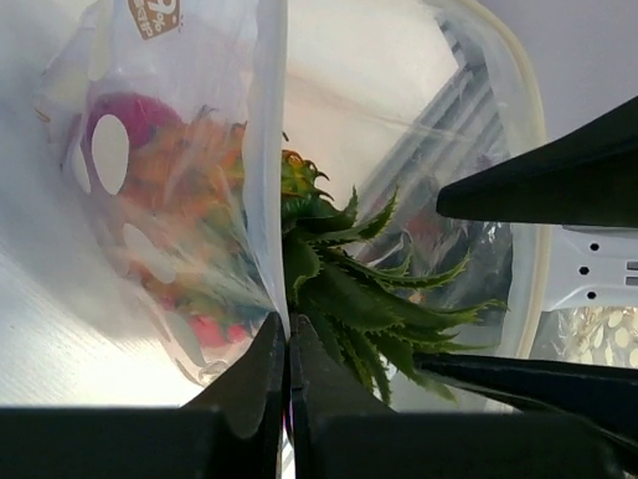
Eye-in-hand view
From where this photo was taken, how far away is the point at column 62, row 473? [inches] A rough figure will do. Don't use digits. one inch
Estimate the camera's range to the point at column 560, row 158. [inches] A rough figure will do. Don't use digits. five inches
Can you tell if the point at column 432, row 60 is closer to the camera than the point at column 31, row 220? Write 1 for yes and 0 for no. 0
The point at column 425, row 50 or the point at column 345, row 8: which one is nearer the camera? the point at column 345, row 8
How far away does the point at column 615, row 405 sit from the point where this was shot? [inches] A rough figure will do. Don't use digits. four inches
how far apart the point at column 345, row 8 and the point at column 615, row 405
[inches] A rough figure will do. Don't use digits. seventeen inches
